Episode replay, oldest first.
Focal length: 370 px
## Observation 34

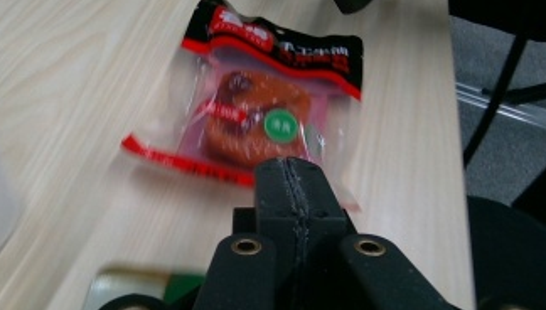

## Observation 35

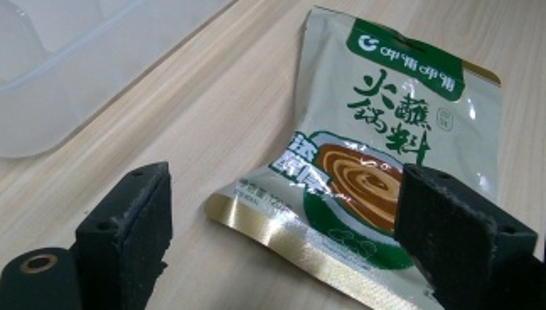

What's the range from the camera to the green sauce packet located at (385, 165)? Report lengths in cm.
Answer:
16.8
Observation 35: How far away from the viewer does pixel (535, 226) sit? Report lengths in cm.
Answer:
18.4
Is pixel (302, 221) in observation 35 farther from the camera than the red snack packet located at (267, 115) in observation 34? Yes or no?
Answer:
No.
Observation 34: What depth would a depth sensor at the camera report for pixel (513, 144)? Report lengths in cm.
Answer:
114.2
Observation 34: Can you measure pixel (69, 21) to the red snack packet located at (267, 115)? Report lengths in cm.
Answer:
15.5
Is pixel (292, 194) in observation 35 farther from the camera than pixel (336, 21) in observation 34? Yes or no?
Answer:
No.
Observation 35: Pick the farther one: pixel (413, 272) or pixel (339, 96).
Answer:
pixel (339, 96)
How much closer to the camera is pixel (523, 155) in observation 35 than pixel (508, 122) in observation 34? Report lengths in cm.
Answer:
98.5
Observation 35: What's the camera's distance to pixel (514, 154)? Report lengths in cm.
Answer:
20.9
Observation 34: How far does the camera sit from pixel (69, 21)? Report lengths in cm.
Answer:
23.3
